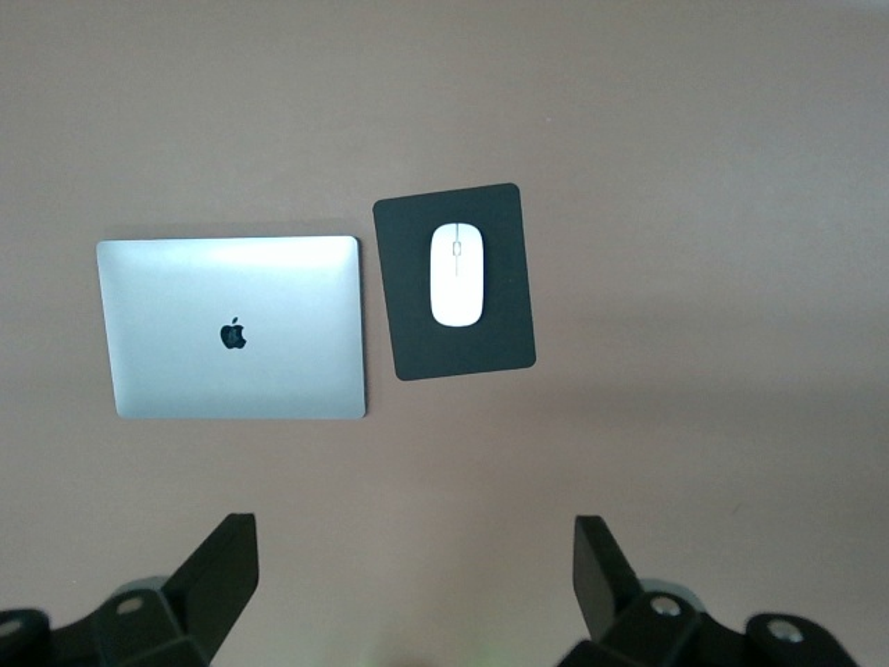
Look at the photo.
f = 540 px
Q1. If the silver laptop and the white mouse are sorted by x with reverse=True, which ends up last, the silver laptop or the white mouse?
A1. The silver laptop.

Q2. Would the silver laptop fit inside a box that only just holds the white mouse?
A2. No.

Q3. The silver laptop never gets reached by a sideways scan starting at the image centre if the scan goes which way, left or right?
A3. Right.

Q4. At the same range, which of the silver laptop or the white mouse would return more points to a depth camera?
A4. The silver laptop.

